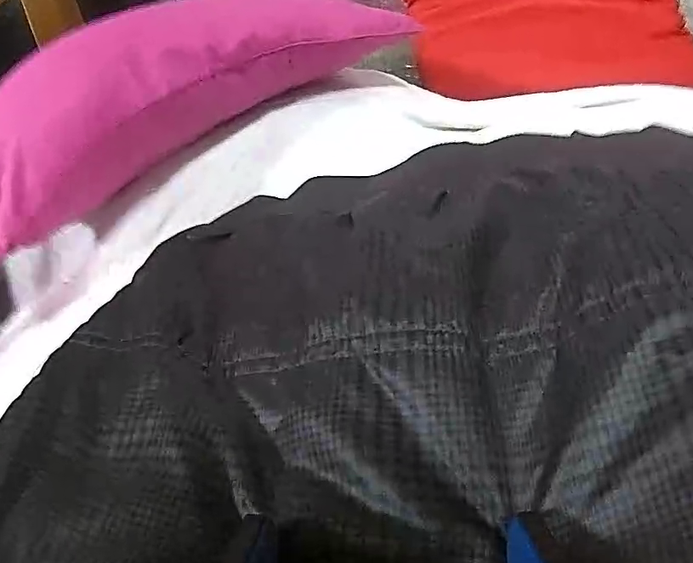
- At which pixel can you see the dark checked garment, and how far away, in millimeters?
- (516,352), 140 millimeters
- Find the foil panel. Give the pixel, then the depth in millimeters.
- No foil panel in this image.
- Kindly provide the distance between the point at (64,26) and the point at (314,59). (Unit: millimeters)
- Roughly 473 millimeters.
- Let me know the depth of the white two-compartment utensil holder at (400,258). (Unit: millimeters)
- Not visible.
- Distance of the point at (328,527) from the lens? (Unit: millimeters)
- Roughly 115 millimeters.
- Where in the image can you see the pink pillow?
- (150,89)
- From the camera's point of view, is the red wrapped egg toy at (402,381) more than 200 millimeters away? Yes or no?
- Can't see any red wrapped egg toy.
- Locate the white sheet and estimate the distance from the camera (millimeters).
- (353,147), 421 millimeters
